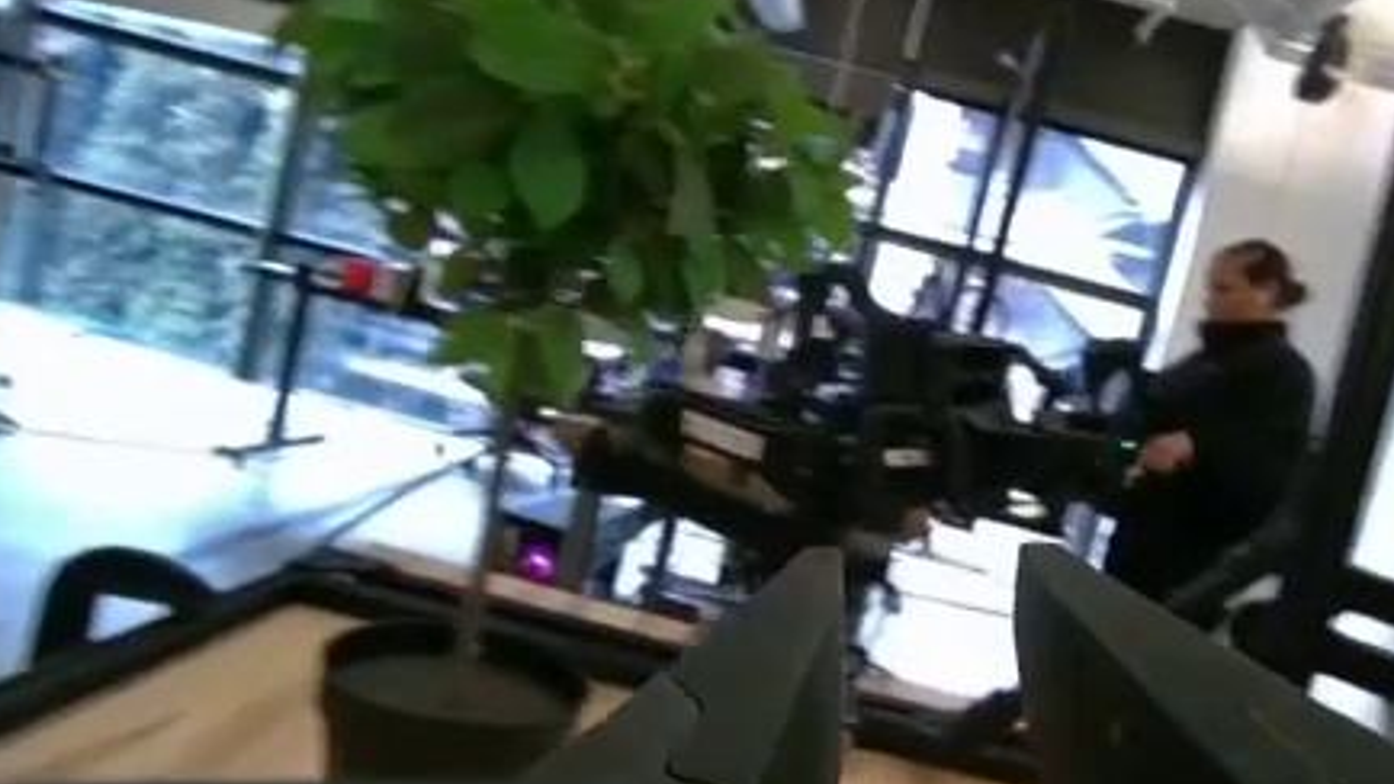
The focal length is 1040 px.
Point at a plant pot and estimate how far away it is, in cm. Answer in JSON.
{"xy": [435, 718], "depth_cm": 42.7}
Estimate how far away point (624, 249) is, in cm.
37.2
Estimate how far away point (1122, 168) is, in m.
4.56
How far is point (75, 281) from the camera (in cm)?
447.4
